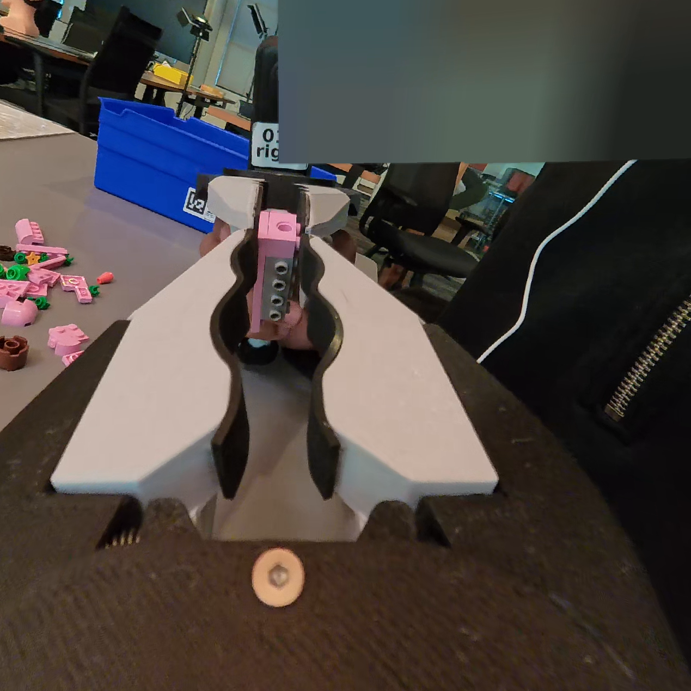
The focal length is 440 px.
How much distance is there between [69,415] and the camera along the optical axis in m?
0.071

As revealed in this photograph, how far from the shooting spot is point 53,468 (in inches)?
2.51

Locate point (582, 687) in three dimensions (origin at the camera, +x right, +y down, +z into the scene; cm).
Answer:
(2.2, 3.2, 5.2)

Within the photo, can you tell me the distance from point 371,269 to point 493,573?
2.035 ft

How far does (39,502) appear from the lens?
2.36 inches

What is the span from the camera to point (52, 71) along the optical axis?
72.55 inches

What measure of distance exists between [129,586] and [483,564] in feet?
0.134

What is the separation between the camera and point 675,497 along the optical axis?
0.165m

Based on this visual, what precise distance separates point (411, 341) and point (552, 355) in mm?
152

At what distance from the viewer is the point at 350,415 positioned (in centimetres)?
7.8

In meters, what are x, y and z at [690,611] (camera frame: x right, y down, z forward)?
(0.096, 0.073, 0.154)

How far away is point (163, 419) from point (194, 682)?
0.119 feet

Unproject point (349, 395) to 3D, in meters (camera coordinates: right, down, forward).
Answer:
(0.000, 0.008, 0.081)

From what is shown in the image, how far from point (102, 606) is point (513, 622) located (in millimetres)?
44

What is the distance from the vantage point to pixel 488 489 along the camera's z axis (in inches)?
2.80

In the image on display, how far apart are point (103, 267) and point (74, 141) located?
43.7 centimetres

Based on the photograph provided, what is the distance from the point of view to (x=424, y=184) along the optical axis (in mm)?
2317

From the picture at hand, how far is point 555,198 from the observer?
245 mm
